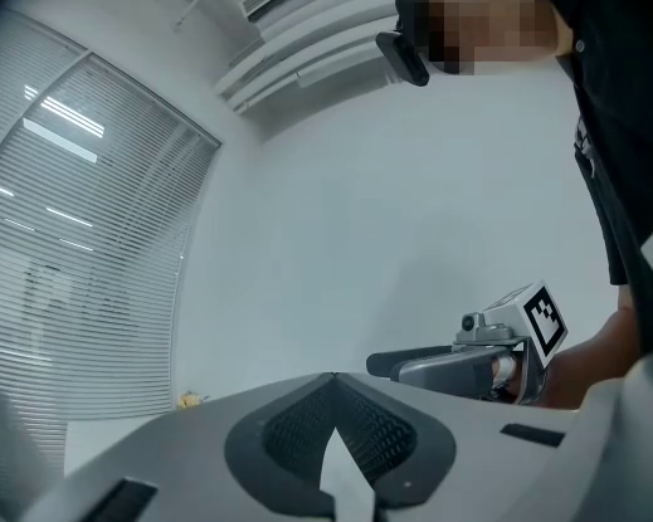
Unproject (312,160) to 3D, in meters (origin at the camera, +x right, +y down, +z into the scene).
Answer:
(-0.089, -0.614, 1.100)

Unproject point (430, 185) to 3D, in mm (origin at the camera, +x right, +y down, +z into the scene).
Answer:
(420, -318, 692)

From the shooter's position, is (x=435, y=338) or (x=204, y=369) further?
(x=204, y=369)

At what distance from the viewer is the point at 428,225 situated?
0.65 meters

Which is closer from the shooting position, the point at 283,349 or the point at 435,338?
the point at 435,338

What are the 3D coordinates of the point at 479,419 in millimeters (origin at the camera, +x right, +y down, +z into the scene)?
(52, 53, 39)

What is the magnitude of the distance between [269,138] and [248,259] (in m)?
1.10

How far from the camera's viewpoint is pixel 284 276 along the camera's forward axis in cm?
90.8

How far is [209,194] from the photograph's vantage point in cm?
109.1

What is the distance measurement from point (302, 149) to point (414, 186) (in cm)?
83.0

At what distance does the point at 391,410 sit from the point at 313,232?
87.4 centimetres

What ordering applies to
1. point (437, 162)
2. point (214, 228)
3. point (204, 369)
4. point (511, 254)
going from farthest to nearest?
point (214, 228), point (204, 369), point (437, 162), point (511, 254)

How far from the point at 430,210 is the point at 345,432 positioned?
758 millimetres

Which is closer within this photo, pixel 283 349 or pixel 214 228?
pixel 283 349

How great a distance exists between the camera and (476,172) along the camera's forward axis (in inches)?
24.18

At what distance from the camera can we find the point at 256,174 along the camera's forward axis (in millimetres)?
1357

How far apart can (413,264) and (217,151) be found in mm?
1434

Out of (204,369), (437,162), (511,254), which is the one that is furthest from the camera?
(204,369)

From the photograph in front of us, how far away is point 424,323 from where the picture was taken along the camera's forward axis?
556 mm

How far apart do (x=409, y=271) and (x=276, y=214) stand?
2.620ft

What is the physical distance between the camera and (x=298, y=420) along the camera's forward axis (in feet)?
0.22

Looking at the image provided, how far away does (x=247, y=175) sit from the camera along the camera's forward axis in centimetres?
138.5

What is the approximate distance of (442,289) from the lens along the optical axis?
56.2cm
